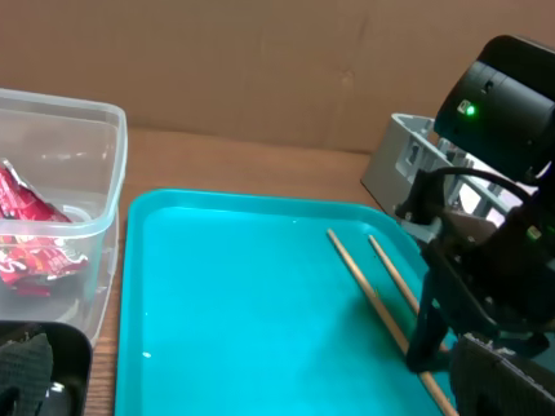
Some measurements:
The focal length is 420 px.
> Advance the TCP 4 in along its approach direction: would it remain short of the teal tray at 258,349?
yes
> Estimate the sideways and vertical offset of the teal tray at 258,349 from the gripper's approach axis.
right by 0.2 in; down by 6.3 in
